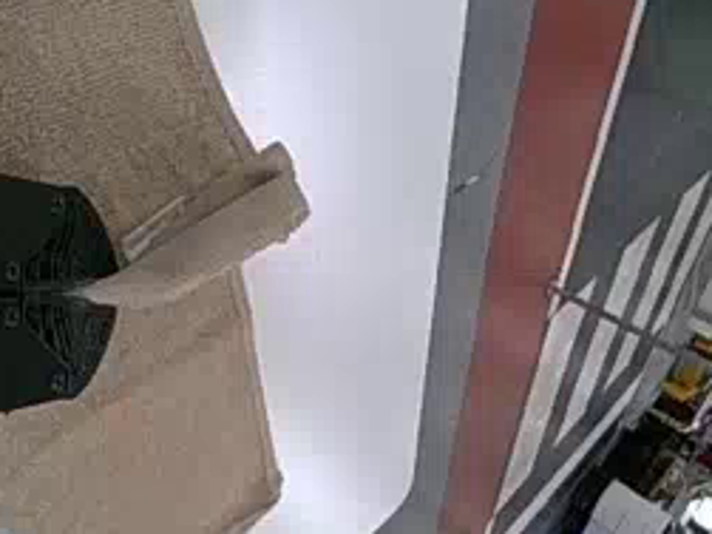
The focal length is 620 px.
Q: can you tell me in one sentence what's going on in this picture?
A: a dark gripper is pinching a piece of brown cloth over a white surface, with a floor and some clutter visible beyond it.
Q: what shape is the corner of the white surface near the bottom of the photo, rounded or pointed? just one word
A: rounded
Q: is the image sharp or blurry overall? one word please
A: blurry
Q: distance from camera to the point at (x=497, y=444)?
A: About 4.14m.
